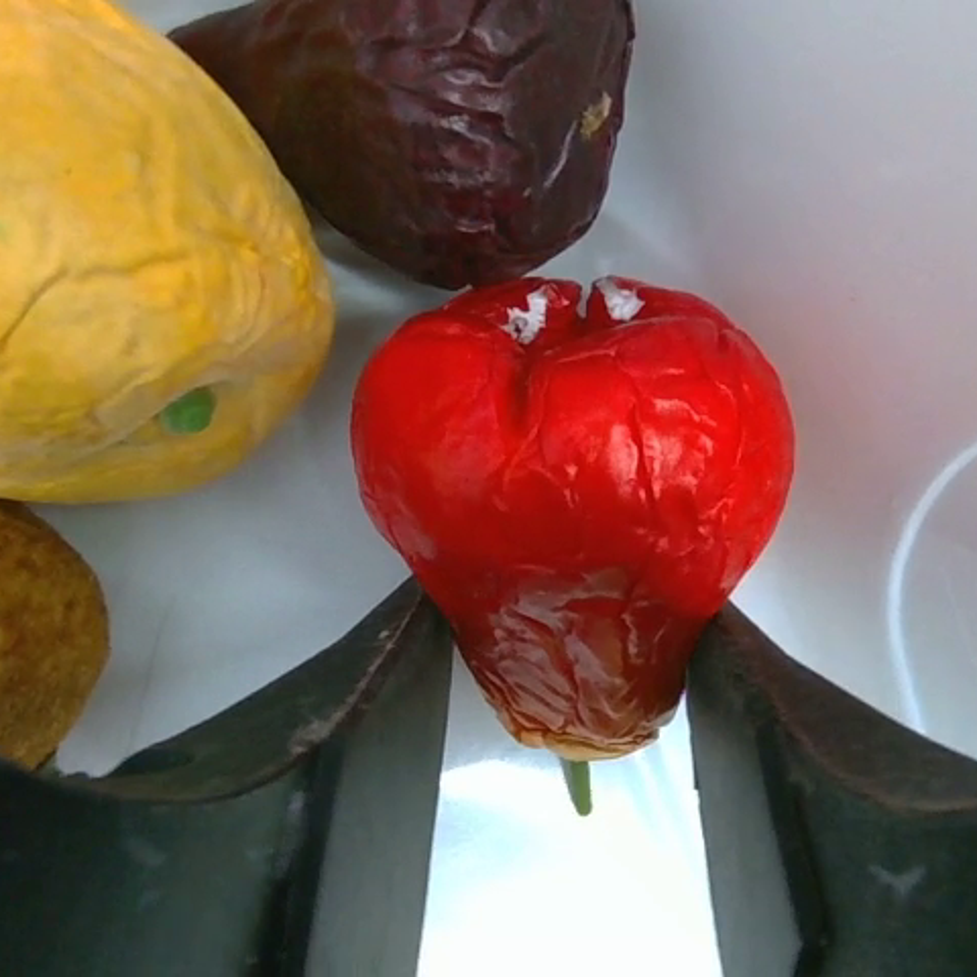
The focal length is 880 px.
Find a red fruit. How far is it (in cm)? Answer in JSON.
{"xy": [572, 479], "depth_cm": 9.7}
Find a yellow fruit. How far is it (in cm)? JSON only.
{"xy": [19, 222], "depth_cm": 8.2}
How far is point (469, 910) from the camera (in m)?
0.162
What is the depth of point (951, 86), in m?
0.167
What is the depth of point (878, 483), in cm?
17.7
